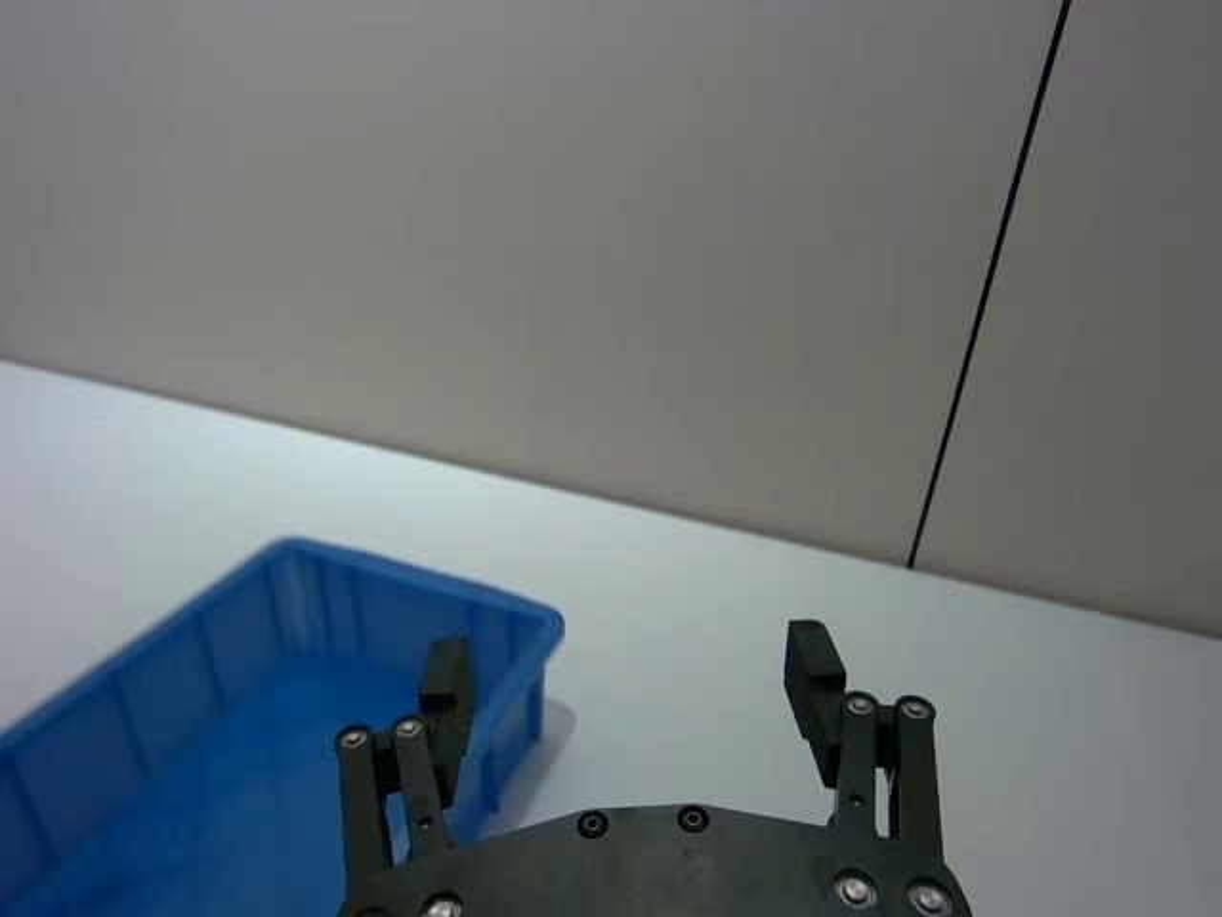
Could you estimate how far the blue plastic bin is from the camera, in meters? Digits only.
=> 0.358
